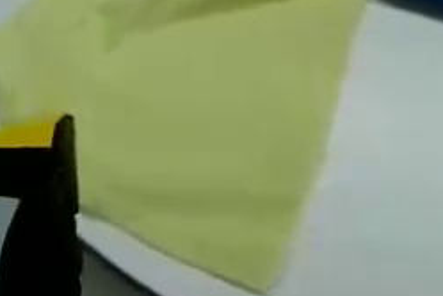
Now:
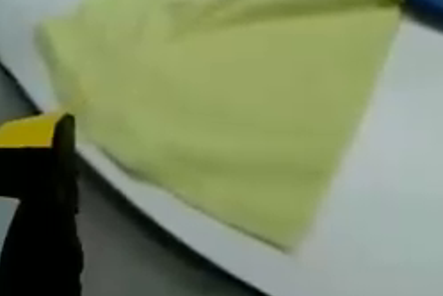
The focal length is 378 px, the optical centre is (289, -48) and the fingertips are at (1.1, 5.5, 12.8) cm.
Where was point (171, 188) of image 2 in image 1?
[125, 225]
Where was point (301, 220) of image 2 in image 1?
[275, 256]
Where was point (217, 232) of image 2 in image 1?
[183, 275]
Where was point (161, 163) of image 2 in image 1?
[111, 195]
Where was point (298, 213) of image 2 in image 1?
[270, 246]
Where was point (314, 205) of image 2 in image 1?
[287, 236]
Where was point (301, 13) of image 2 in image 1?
[253, 1]
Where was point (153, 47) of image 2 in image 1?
[95, 55]
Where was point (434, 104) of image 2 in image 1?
[413, 102]
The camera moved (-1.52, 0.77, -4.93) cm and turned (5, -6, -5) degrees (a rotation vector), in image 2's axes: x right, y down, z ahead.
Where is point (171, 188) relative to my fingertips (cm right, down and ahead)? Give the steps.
Match in image 1: (125, 225)
Lens distortion: too large to triangulate
Estimated depth ≈ 22.0 cm
Right of the camera ≈ -8.3 cm
Down from the camera ≈ 16.6 cm
Offset = (right, down, depth) − fingertips = (-8.3, 16.6, 22.0) − (1.1, 5.5, 12.8) = (-9.4, 11.1, 9.2) cm
Between the fingers? no
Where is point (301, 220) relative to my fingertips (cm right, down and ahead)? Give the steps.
Match in image 1: (275, 256)
Lens distortion: too large to triangulate
Estimated depth ≈ 19.1 cm
Right of the camera ≈ 0.8 cm
Down from the camera ≈ 16.6 cm
Offset = (right, down, depth) − fingertips = (0.8, 16.6, 19.1) − (1.1, 5.5, 12.8) = (-0.3, 11.1, 6.3) cm
Between the fingers? no
